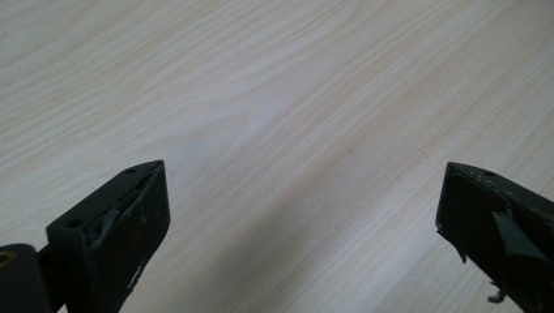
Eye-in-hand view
Q1. Give an estimate of the distance between the surface at (32, 157) and the surface at (76, 127). Round it. Write numbers in words.
A1. Three centimetres.

Q2. Which of the surface at (123, 136) or the surface at (430, 89) is the shorter distance from the camera?
A2. The surface at (123, 136).

Q3. What's the distance to the surface at (32, 157) from the camera position? Round it. Write numbers in words.
A3. Sixteen centimetres.

Q4. Tell me if the surface at (285, 261) is beyond 33 centimetres from the camera.
A4. No.

Q5. How far away does the surface at (76, 127) sit from the point where this was shot? Round it. Write numbers in words.
A5. Seventeen centimetres.

Q6. How far into the scene is the surface at (524, 170), counting from the camera? Round it. Write numbers in words.
A6. Nineteen centimetres.

Q7. What depth does the camera see the surface at (386, 238) at? Round it. Write numbers in words.
A7. Seventeen centimetres.

Q8. how far is it the surface at (430, 89) to the surface at (524, 170)
Round it. Write numbers in words.
A8. Eight centimetres.

